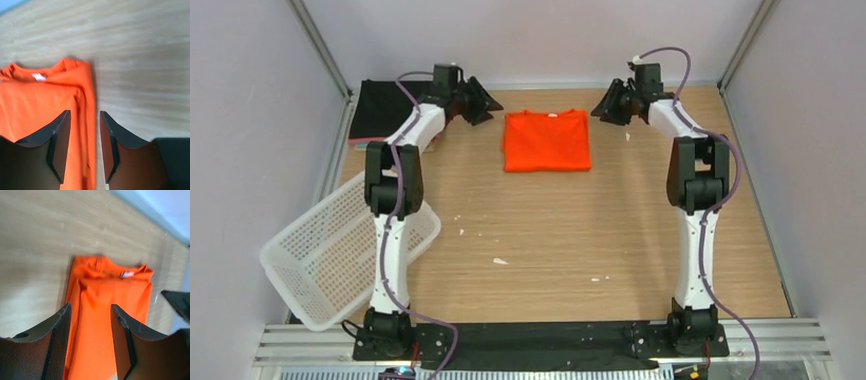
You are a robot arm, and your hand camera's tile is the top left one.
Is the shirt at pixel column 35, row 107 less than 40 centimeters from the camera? yes
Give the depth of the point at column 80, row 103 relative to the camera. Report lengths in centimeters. I'd estimate 18.7 centimeters.
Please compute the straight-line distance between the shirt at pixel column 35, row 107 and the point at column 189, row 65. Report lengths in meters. It's about 0.203 meters.
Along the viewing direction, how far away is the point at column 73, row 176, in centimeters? Somewhere near 20.6 centimeters.
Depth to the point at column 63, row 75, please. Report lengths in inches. Roughly 7.8 inches.
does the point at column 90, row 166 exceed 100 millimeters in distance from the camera yes
